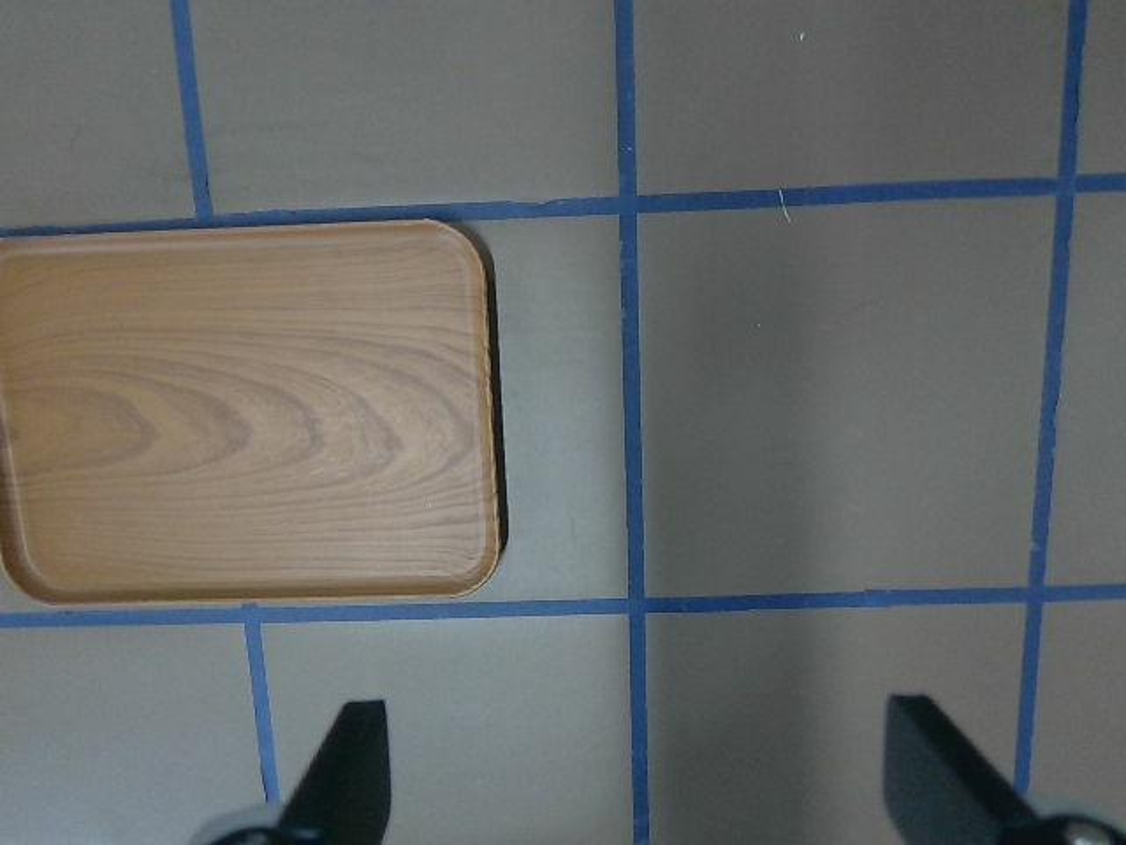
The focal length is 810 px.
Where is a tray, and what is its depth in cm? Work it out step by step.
Pixel: (248, 412)
Opposite edges: (244, 229), (252, 597)
Apparent span = √((252 − 244)² + (597 − 229)²) = 368 px
Real span ≈ 22.5 cm
Distance from the camera = focal length × real span / apparent span = 810 × 22.5 / 368 = 49.5 cm
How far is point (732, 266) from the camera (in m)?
0.465
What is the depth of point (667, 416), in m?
0.482
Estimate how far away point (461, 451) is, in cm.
48.7
